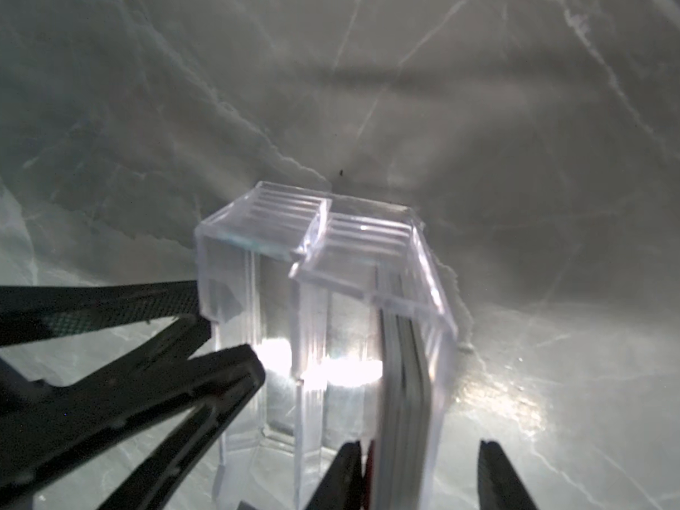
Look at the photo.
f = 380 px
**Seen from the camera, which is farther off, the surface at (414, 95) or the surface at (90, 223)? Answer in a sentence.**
Between the surface at (90, 223) and the surface at (414, 95), the one that lies farther from the camera is the surface at (90, 223).

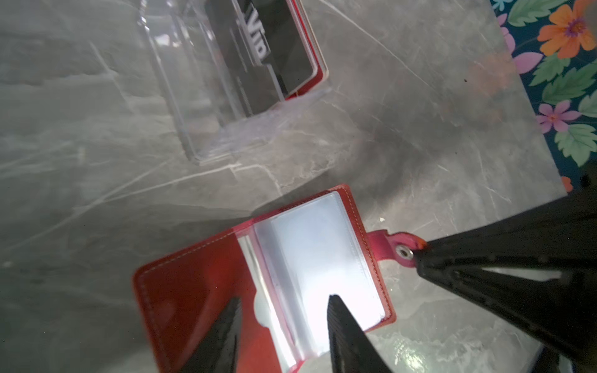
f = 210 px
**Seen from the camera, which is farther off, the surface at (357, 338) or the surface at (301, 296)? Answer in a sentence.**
Between the surface at (301, 296) and the surface at (357, 338), the one that lies farther from the camera is the surface at (301, 296).

